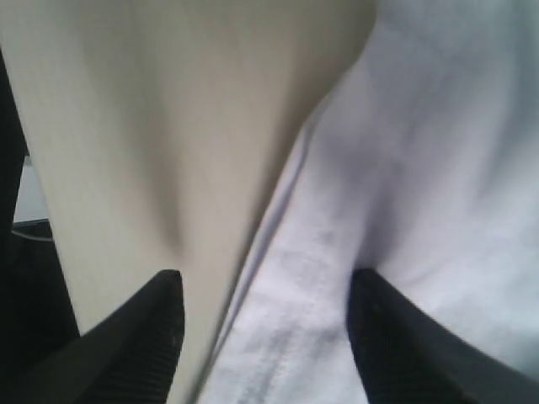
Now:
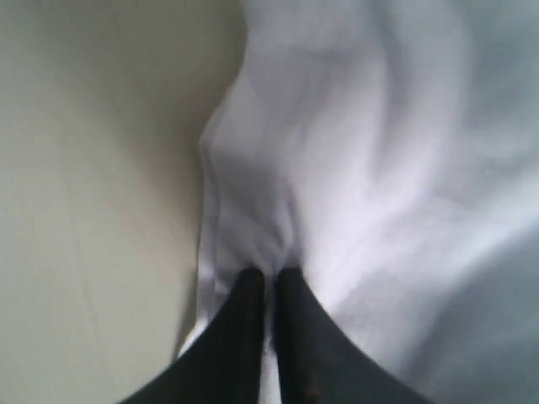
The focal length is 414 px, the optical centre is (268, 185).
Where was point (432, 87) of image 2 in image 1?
out of view
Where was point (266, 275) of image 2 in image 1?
on the gripper
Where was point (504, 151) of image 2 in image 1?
out of view
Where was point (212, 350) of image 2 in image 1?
on the gripper
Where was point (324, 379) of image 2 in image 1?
on the gripper
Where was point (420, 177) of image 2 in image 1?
out of view
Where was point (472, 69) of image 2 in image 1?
out of view
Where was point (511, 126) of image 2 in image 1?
out of view
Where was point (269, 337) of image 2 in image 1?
on the gripper
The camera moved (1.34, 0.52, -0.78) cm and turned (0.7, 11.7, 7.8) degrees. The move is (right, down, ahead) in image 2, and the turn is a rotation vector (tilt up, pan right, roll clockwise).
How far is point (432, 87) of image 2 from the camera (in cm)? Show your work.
In image 1: out of view, so can't triangulate
Estimated depth ~ 11.4 cm
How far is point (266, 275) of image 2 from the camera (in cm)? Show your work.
In image 1: it moves with the camera, so can't triangulate
Estimated depth ~ 11.2 cm
